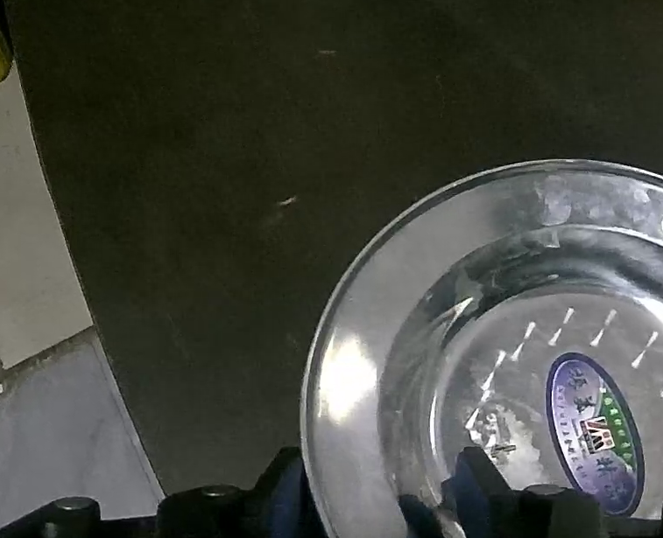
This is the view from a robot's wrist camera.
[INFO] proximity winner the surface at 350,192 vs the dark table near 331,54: the surface at 350,192
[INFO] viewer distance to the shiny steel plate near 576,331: 181 mm
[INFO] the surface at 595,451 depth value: 165 mm
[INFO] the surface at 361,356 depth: 166 mm
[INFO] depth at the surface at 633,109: 276 mm
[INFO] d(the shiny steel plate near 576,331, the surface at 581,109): 138 mm
